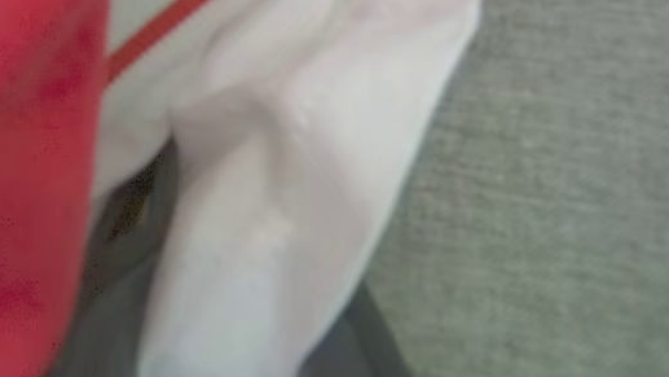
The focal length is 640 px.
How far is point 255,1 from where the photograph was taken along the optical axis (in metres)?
0.086

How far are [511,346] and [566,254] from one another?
0.015m

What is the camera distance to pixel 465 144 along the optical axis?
0.098m

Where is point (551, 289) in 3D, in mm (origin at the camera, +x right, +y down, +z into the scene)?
(29, 13, 94)

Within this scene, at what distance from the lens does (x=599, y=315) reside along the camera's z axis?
9.4 cm

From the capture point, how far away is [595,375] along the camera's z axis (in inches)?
3.61

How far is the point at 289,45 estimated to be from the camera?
0.086 meters

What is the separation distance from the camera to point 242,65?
0.277 ft

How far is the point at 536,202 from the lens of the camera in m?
0.097

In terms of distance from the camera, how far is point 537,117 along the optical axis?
10.1cm

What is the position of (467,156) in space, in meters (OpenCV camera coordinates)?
(0.019, -0.005, 0.098)

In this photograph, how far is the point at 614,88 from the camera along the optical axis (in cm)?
10.3

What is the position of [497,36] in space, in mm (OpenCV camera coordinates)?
(25, -24, 104)
